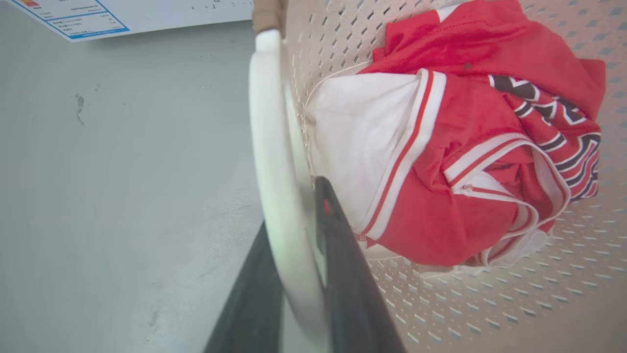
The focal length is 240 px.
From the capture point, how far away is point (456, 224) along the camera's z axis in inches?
7.28

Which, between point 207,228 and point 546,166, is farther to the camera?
point 207,228

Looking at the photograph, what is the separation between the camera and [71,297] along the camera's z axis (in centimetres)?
29.3

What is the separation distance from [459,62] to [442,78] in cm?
4.0

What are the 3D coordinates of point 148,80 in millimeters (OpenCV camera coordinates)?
(-217, -118, 315)

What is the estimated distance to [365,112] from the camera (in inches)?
7.60

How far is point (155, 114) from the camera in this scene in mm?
316

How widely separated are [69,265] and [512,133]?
505mm

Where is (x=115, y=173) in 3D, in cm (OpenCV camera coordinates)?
(-25.4, 0.5, 30.7)

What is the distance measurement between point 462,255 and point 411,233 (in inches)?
1.75

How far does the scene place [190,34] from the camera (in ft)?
1.05

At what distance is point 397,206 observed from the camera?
0.19m

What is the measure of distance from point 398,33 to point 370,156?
0.381ft

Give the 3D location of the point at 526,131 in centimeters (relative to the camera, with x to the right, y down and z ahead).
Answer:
(18.0, -3.2, 19.6)

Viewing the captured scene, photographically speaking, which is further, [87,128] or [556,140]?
[87,128]

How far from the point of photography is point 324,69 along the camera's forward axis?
0.712 ft

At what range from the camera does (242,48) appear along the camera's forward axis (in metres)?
0.33

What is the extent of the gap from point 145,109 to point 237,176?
15.0 cm

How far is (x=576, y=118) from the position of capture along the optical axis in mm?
187

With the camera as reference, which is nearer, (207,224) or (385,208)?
(385,208)

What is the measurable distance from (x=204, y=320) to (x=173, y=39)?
370mm
